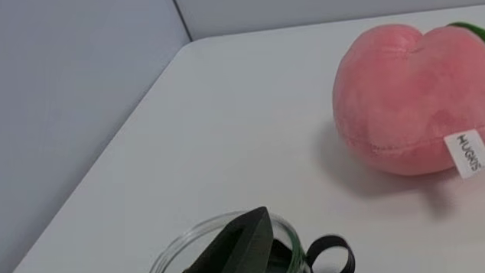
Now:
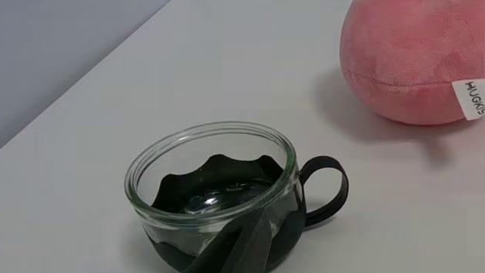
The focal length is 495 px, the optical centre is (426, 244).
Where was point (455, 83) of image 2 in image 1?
[447, 138]
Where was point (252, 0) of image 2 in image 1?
[247, 50]
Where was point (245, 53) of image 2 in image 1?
[245, 112]
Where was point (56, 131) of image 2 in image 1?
[80, 221]
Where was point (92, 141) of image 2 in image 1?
[114, 228]
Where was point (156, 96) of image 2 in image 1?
[167, 171]
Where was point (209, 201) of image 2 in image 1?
out of view
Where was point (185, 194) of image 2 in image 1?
out of view
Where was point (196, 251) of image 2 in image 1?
out of view
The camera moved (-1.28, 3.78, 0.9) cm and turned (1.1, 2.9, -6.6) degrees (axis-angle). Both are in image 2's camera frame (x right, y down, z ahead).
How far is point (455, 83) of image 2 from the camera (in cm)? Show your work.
Same point in image 1: (447, 138)
Lens distortion: small
Corrected for the turn = (447, 138) rotated by (-1.1, -2.9, 6.6) degrees = (433, 150)
Parallax in y = 150 - 83 = 67 px
Pixels from centre = 150 - 244 = -94 px
Depth = (focal length * move down - pixels from centre * move ahead) / parallax = (495 * 3.78 - (-94) * 0.9) / 67 = (1871.1 - (-84.6)) / 67 = 1955.7 / 67 = 29.2 cm
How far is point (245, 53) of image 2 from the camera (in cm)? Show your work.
Same point in image 1: (245, 112)
Lens distortion: small
Corrected for the turn = (245, 112) rotated by (-1.1, -2.9, 6.6) degrees = (233, 98)
Parallax in y = 98 - 53 = 45 px
Pixels from centre = 98 - 244 = -146 px
Depth = (focal length * move down - pixels from centre * move ahead) / parallax = (495 * 3.78 - (-146) * 0.9) / 45 = (1871.1 - (-131.4)) / 45 = 2002.5 / 45 = 44.5 cm
